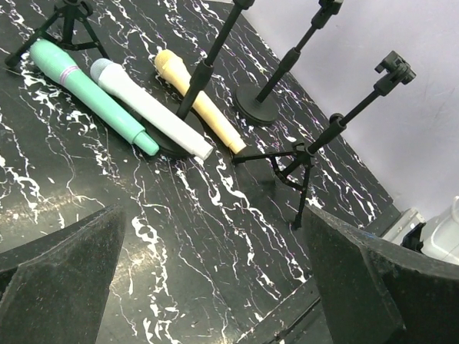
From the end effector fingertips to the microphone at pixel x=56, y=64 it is 411 mm.
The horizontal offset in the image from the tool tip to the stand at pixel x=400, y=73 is 223 mm to the right.
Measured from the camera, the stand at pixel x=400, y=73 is 362 mm away.
